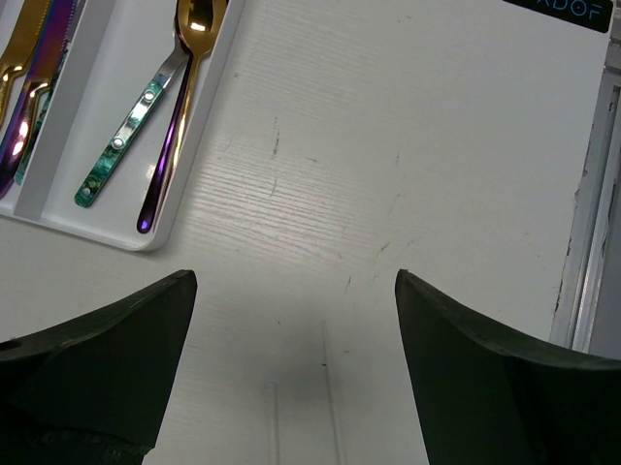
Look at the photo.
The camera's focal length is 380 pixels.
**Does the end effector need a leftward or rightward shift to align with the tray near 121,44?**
Left.

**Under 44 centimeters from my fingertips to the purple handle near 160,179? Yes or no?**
Yes.

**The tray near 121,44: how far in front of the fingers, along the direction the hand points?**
242 millimeters.

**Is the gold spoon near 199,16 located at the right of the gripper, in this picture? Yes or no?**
No.

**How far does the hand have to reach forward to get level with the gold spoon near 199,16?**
243 millimeters.

